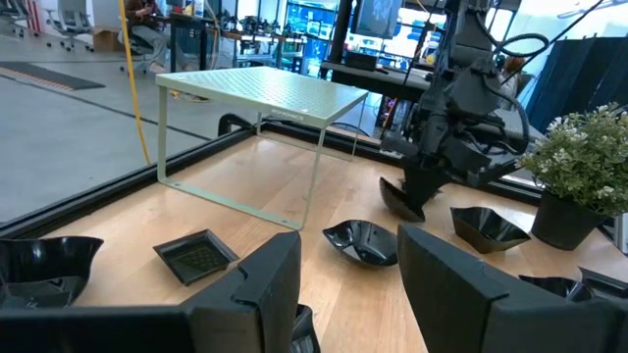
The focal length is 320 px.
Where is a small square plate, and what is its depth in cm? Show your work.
Location: (197, 255)
Edge pixels: (168, 267), (222, 243)
Size in pixels = sqrt((222 - 168)**2 + (267 - 243)**2) = 59 px
Real size ~ 5.8 cm
Distance = focal length * real size / size in pixels = 320 * 5.8 / 59 = 31.5 cm
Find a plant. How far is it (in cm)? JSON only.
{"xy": [576, 162], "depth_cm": 42.4}
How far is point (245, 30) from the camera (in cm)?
442.2
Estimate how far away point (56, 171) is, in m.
1.989
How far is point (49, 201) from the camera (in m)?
1.708
